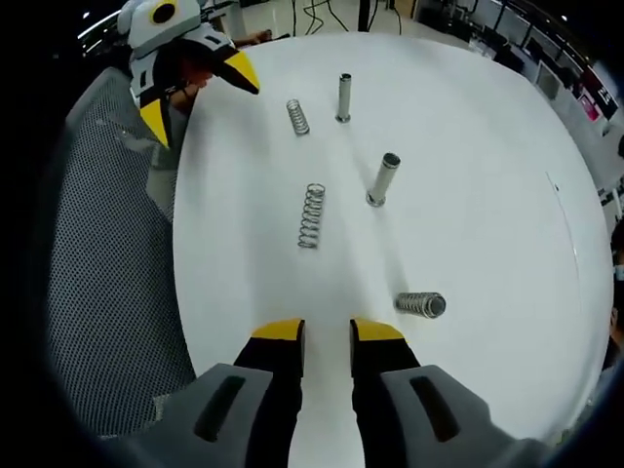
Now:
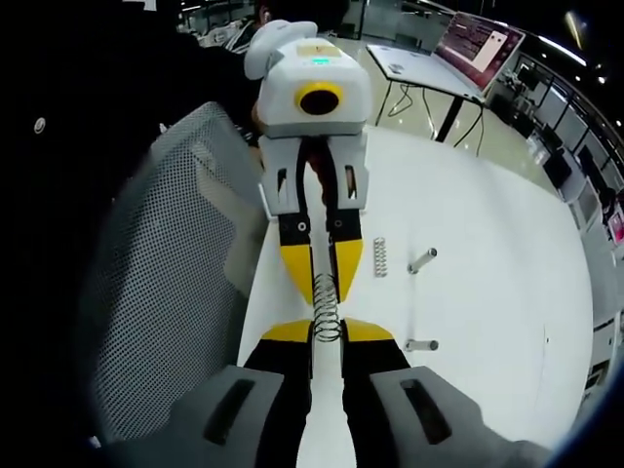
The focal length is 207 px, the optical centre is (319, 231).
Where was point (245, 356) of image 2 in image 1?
[182, 286]
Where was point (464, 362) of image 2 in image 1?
[468, 209]
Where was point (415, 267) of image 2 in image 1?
[343, 111]
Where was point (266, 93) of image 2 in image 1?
moved
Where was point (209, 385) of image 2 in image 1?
on the gripper
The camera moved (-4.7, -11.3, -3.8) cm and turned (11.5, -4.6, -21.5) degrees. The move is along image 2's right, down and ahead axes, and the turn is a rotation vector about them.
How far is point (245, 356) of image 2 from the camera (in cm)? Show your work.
Match in image 1: (182, 286)
Lens distortion: too large to triangulate
Depth ~ 20.1 cm
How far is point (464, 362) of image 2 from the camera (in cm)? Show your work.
Match in image 1: (468, 209)
Lens distortion: too large to triangulate
Depth ~ 19.1 cm
